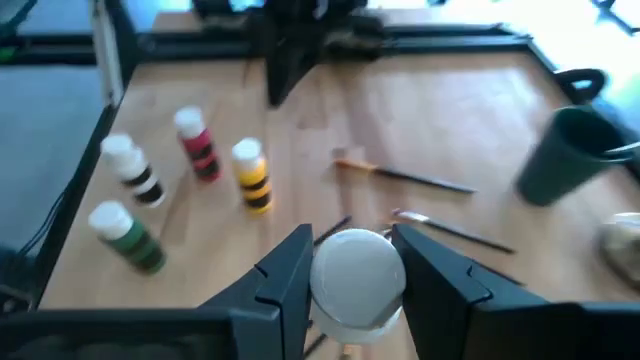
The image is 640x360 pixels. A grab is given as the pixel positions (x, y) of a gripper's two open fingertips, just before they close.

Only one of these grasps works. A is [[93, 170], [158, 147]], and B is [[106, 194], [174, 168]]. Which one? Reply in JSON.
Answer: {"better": "A", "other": "misses"}

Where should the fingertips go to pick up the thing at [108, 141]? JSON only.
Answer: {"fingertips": [[102, 178], [152, 152]]}

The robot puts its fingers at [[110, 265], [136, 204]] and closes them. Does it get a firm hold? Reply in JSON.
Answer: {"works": true}

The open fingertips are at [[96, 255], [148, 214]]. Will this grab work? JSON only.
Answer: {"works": true}

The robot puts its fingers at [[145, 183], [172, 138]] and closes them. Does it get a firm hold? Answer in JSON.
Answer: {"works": false, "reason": "finger_hits_object"}

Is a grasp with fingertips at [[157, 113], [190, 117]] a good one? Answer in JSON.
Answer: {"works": false, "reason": "misses"}

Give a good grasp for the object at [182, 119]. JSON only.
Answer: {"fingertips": [[170, 146], [217, 130]]}

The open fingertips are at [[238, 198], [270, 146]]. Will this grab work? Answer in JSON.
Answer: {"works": true}

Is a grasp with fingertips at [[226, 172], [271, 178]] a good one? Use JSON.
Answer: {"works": true}

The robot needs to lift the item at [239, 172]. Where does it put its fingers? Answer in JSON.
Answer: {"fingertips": [[225, 176], [275, 164]]}

